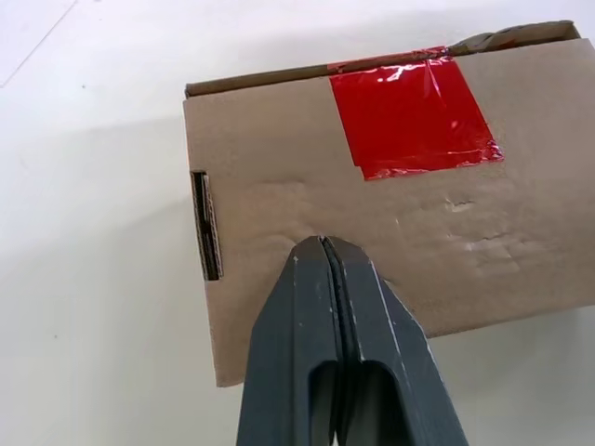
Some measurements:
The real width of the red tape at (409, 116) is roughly 45 millimetres.
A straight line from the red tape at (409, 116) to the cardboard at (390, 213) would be 35 millimetres long.
